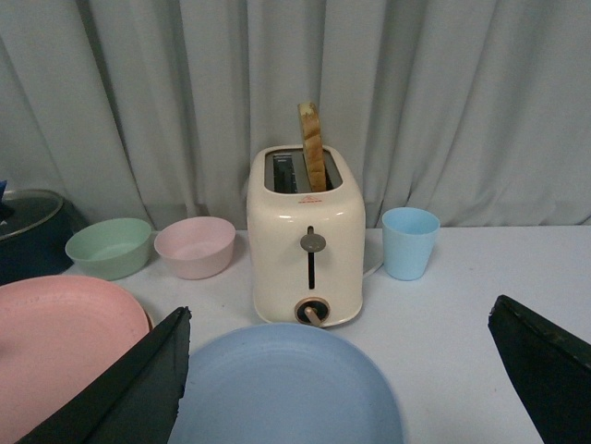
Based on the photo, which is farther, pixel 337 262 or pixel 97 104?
pixel 97 104

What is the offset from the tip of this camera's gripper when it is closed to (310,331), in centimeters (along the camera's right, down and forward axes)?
(0.8, 9.2, 29.9)

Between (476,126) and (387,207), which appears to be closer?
(476,126)

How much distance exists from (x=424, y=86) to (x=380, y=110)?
0.064 metres

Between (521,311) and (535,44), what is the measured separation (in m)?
0.521

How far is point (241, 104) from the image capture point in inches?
19.71

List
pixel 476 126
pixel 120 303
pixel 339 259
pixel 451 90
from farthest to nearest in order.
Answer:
1. pixel 476 126
2. pixel 451 90
3. pixel 120 303
4. pixel 339 259

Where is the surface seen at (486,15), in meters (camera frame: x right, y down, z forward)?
(0.226, -0.250, 0.432)

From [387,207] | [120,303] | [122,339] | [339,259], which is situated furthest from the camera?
[387,207]

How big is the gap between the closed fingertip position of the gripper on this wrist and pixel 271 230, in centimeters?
26.9

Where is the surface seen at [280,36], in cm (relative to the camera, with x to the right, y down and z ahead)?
(-2.0, -23.7, 45.6)

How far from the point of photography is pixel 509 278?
515mm

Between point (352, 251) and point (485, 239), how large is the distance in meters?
0.333

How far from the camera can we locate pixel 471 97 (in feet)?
1.636

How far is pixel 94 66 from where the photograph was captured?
483 mm

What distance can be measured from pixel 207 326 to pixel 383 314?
0.716 feet

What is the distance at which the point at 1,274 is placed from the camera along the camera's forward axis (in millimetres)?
484

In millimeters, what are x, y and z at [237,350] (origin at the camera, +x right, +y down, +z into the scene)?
(-63, 133, 395)

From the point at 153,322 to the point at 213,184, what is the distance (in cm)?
21.9

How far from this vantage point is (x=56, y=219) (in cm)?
52.7

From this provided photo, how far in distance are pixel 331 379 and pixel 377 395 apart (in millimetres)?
50

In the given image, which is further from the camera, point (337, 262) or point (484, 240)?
point (484, 240)

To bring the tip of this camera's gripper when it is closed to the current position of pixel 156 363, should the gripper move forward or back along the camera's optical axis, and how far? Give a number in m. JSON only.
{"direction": "back", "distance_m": 0.019}

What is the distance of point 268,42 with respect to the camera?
45.5 cm

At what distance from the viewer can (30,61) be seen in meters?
0.465

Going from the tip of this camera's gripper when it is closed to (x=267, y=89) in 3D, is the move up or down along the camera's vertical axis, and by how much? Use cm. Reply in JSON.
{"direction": "up", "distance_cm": 20.5}

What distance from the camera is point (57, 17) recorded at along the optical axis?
1.451 ft
